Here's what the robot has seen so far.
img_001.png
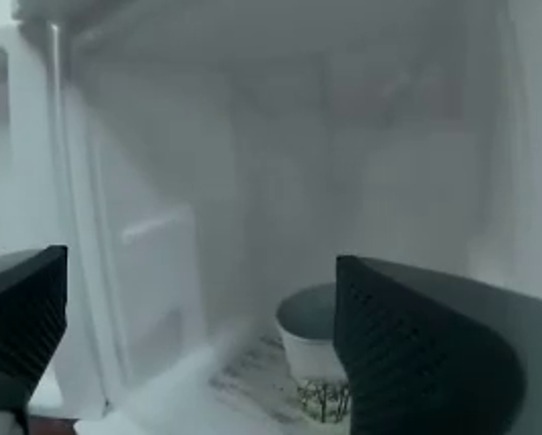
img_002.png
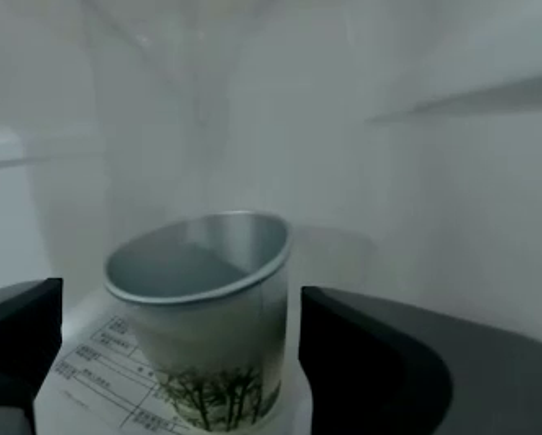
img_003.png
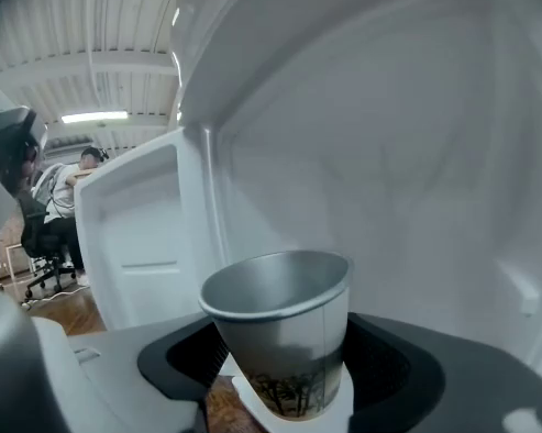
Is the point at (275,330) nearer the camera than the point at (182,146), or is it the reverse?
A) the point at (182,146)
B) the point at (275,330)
B)
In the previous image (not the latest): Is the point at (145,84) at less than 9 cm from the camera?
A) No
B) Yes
A)
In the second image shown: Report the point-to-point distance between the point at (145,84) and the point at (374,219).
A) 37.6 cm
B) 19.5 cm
B)
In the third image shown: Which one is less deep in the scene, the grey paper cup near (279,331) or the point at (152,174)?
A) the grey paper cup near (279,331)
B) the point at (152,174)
A)
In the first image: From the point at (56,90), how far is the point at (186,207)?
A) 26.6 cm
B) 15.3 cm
B)
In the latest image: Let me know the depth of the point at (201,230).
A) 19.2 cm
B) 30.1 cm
A)
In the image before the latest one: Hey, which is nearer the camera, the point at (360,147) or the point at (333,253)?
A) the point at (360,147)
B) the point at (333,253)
A)
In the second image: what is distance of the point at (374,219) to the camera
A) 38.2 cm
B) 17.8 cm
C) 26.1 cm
B)
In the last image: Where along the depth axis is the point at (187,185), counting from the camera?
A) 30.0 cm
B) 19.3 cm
B)
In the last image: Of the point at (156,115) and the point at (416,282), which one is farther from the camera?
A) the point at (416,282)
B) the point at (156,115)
B)
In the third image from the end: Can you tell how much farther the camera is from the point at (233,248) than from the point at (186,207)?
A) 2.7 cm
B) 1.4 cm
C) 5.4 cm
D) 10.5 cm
C)
